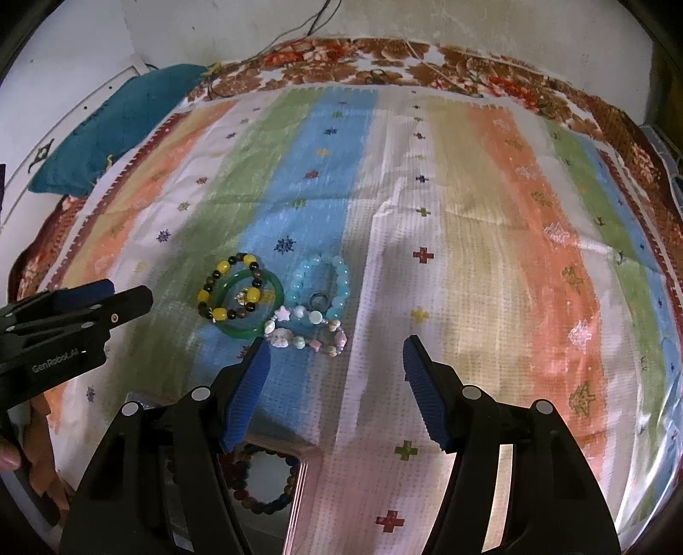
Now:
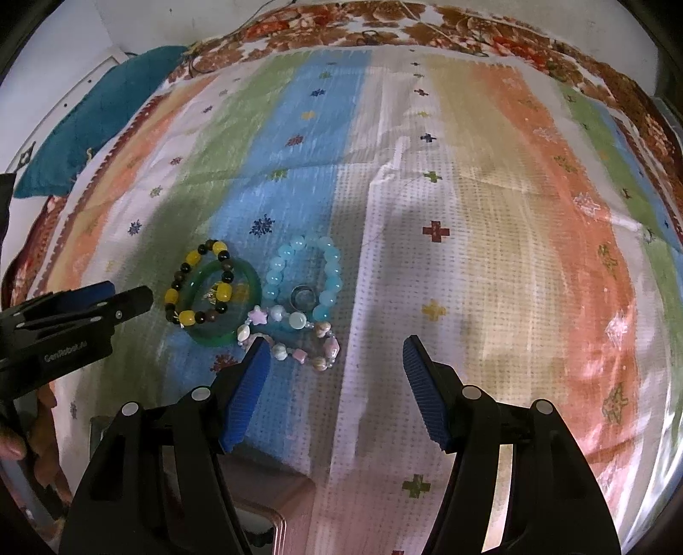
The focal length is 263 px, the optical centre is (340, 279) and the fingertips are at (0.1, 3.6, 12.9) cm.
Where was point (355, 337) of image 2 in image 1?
[359, 332]
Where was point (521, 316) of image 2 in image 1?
[489, 321]
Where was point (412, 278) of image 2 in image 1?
[404, 290]
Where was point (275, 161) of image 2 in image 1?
[294, 191]
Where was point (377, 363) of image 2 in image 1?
[375, 352]
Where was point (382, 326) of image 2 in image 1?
[380, 325]
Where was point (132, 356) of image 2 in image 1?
[161, 345]
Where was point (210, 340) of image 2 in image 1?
[238, 333]
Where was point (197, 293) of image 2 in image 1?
[226, 295]
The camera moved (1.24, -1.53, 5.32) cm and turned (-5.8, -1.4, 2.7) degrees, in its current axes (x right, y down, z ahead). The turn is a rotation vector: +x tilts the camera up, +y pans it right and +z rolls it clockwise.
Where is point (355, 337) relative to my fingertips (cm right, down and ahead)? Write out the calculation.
In image 1: (359, 332)
Lens distortion: small
Without the rotation = (359, 332) rotated by (5.8, 1.4, -2.7) degrees = (367, 304)
Disparity in y = 304 - 337 = -33 px
Pixels from centre = 304 - 279 = 25 px
Depth = (focal length * move down - pixels from centre * move ahead) / disparity = (263 * (-1.53) - 25 * 5.32) / (-33) = (-402.39 - 133) / (-33) = -535.39 / (-33) = 16.2 cm
Right of the camera = (x - centre x) * depth / focal length = (355 - 340) * 16.2 / 263 = 0.9 cm
Down from the camera = (y - centre y) * depth / focal length = (337 - 279) * 16.2 / 263 = 3.6 cm
From the fingertips = (right, down, depth) - fingertips = (0.9, 3.6, 16.2) - (0.1, 3.6, 12.9) = (0.8, 0.0, 3.3) cm
If I closed now, would that point be between the fingertips? no
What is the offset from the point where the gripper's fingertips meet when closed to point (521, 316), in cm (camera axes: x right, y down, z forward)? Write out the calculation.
In image 1: (489, 321)
Lens distortion: large, but it mostly cancels out here
Without the rotation = (489, 321) rotated by (5.8, 1.4, -2.7) degrees = (497, 287)
Disparity in y = 287 - 316 = -29 px
Pixels from centre = 287 - 279 = 8 px
Depth = (focal length * move down - pixels from centre * move ahead) / disparity = (263 * (-1.53) - 8 * 5.32) / (-29) = (-402.39 - 42.56) / (-29) = -444.95 / (-29) = 15.3 cm
Right of the camera: about 12.7 cm
Down from the camera: about 2.6 cm
From the fingertips = (right, down, depth) - fingertips = (12.7, 2.6, 15.3) - (0.1, 3.6, 12.9) = (12.6, -1.0, 2.4) cm
If I closed now, would that point be between the fingertips? no
